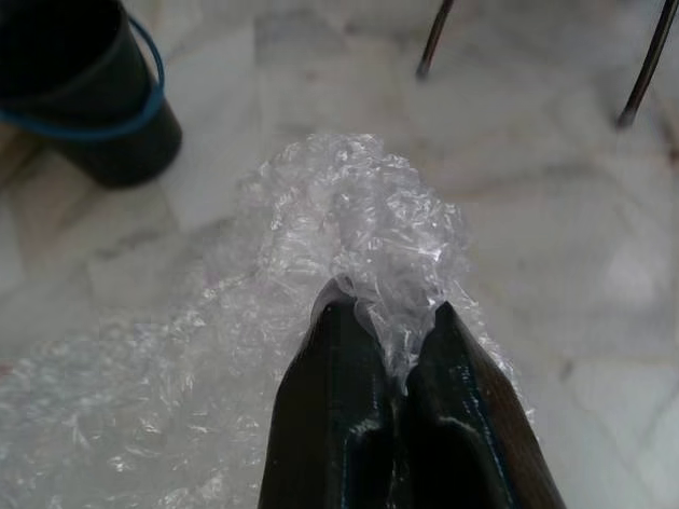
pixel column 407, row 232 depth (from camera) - 0.09 metres
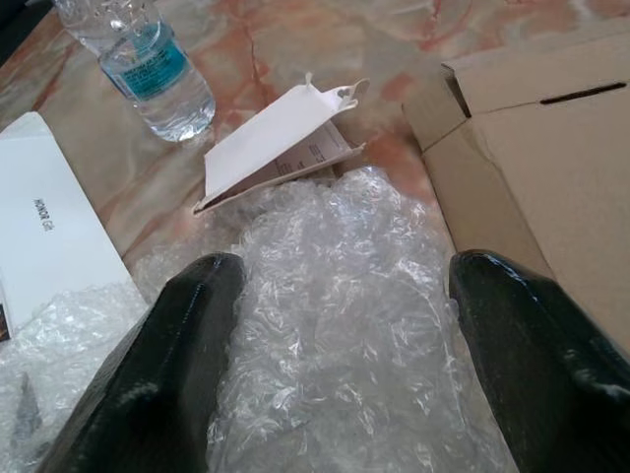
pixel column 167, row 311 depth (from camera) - 0.07 metres
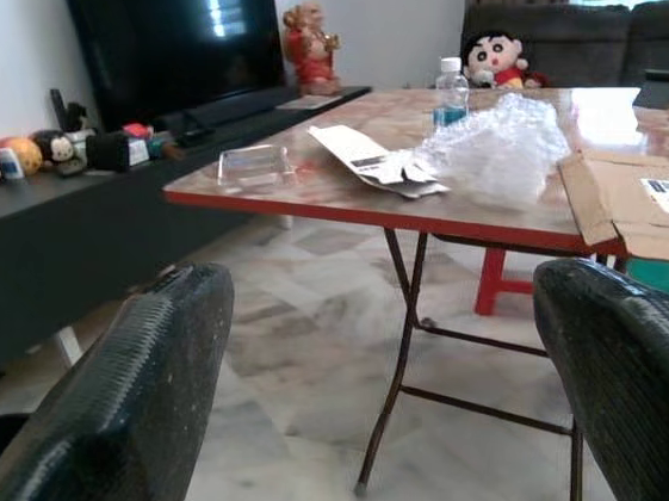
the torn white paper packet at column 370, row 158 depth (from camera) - 0.65 metres
